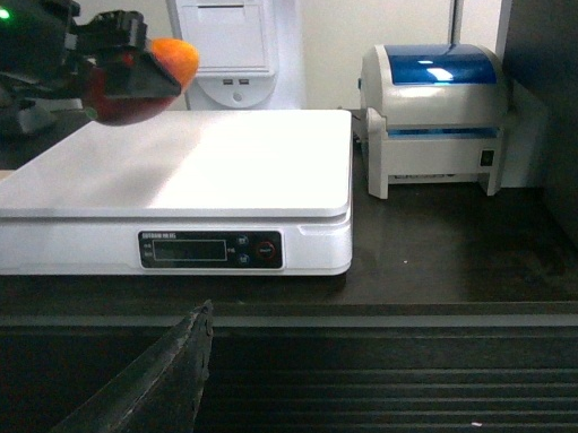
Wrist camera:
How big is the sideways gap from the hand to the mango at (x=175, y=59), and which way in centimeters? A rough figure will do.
14 centimetres to the left
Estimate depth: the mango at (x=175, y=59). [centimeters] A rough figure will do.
about 34 centimetres
